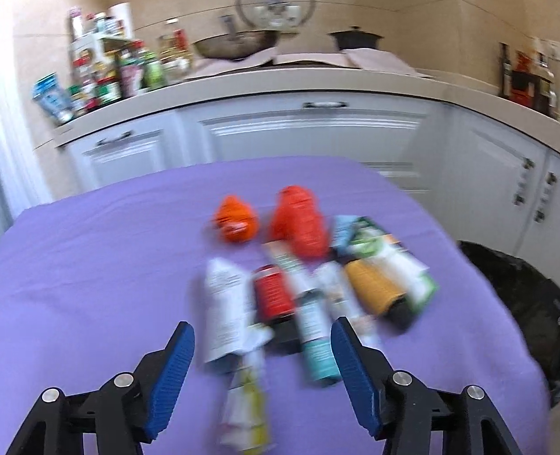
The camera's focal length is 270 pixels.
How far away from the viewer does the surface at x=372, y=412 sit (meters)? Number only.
0.061

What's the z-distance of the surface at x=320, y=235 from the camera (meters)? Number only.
0.241

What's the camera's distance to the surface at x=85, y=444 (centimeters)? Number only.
9.8

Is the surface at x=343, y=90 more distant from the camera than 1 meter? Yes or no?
No

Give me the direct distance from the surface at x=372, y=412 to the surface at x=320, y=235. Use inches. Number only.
7.3

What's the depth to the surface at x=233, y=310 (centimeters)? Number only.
16.4

